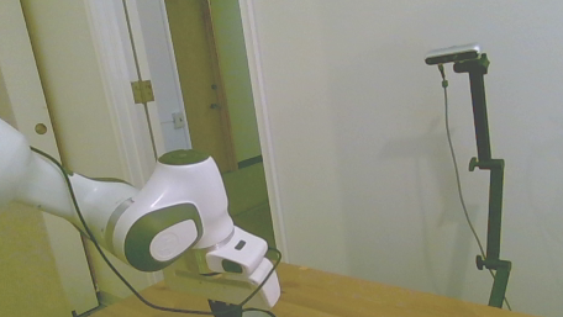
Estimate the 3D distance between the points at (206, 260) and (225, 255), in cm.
2.9
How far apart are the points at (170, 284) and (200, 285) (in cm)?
6.2
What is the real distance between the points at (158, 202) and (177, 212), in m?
0.026
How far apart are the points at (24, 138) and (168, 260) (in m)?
0.224
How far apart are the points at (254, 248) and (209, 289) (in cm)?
11.8
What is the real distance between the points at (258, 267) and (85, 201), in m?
0.256
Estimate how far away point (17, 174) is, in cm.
47.6
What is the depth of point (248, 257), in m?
0.700
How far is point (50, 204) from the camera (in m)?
0.619
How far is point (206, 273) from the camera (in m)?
0.733
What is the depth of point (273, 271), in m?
0.738
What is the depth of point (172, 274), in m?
0.789
